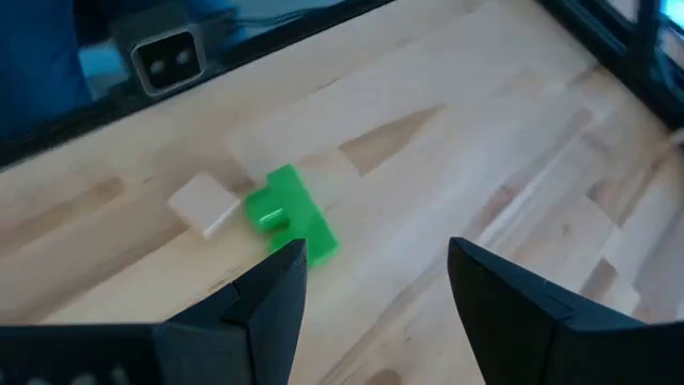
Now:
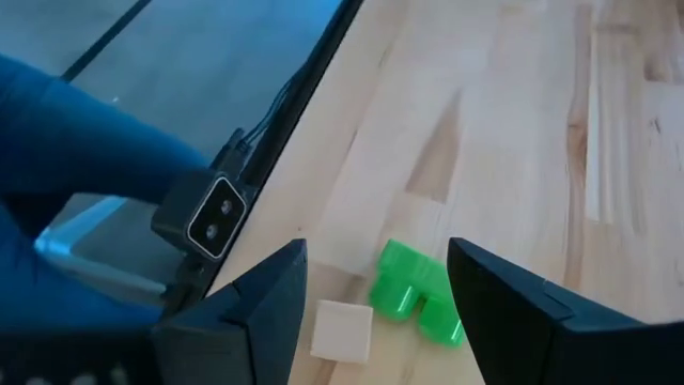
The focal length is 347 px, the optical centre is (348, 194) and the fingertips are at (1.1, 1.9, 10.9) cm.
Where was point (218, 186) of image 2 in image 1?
[184, 34]
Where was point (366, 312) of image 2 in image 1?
[231, 200]
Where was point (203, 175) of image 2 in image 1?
[176, 15]
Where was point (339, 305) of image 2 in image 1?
[214, 182]
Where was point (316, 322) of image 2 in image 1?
[187, 184]
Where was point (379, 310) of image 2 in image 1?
[247, 213]
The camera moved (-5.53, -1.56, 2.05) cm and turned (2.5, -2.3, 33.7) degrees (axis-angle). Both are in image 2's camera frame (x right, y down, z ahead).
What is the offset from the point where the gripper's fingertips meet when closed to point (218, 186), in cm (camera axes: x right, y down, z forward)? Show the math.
Match in image 1: (184, 34)
Lens distortion: small
Without the rotation = (184, 34) rotated by (-2.5, 2.3, -33.7) degrees = (147, 163)
Disparity in x = 147 - 218 = -71 px
Pixels from centre = 147 - 348 = -201 px
Depth = (focal length × move right - pixels from centre × move ahead) / disparity = (347 × (-5.53) - (-201) × 2.05) / (-71) = (-1918.91 - (-412.05)) / (-71) = -1506.86 / (-71) = 21.2 cm
Right of the camera = (x - centre x) × depth / focal length = (218 - 348) × 21.2 / 347 = -7.9 cm
Down from the camera = (y - centre y) × depth / focal length = (186 - 194) × 21.2 / 347 = -0.5 cm
From the fingertips = (right, down, depth) - fingertips = (-7.9, -0.5, 21.2) - (1.1, 1.9, 10.9) = (-9.0, -2.4, 10.3) cm
Would closing now pinch that exact spot? no
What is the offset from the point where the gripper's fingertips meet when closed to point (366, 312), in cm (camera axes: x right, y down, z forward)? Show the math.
Match in image 1: (231, 200)
Lens distortion: small
Without the rotation = (231, 200) rotated by (-2.5, 2.3, -33.7) degrees = (272, 274)
Disparity in x = 272 - 366 = -94 px
Pixels from centre = 272 - 348 = -76 px
Depth = (focal length × move right - pixels from centre × move ahead) / disparity = (347 × (-5.53) - (-76) × 2.05) / (-94) = (-1918.91 - (-155.8)) / (-94) = -1763.11 / (-94) = 18.8 cm
Right of the camera = (x - centre x) × depth / focal length = (366 - 348) × 18.8 / 347 = 1.0 cm
Down from the camera = (y - centre y) × depth / focal length = (312 - 194) × 18.8 / 347 = 6.4 cm
From the fingertips = (right, down, depth) - fingertips = (1.0, 6.4, 18.8) - (1.1, 1.9, 10.9) = (-0.1, 4.5, 7.9) cm
Would closing now pinch that exact spot? no
